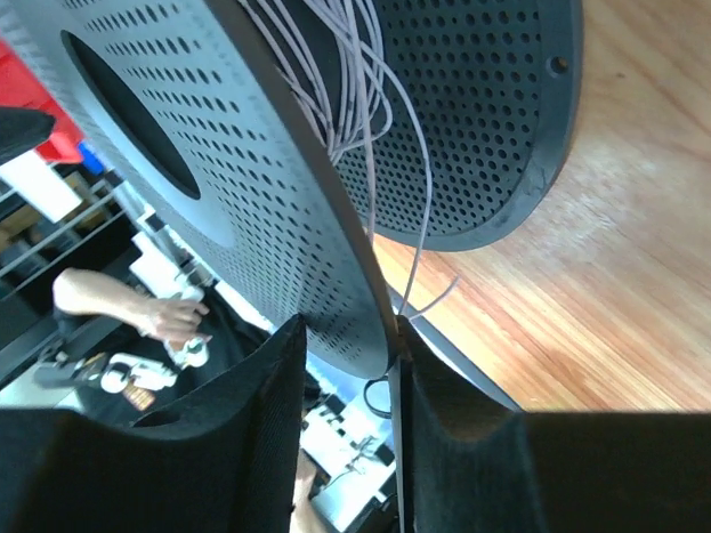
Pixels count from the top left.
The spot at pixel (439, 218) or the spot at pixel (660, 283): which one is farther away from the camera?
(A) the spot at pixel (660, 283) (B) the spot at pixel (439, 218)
B
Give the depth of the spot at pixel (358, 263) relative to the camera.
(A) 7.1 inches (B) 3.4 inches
B
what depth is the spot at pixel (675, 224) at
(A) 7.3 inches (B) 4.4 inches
B
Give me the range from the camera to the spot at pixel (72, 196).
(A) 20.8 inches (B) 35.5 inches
B
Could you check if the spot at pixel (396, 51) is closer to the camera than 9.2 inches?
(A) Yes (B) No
A
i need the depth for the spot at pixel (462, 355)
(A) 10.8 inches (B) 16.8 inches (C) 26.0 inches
A
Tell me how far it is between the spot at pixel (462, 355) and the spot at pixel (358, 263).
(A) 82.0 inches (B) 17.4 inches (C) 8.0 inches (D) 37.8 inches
C
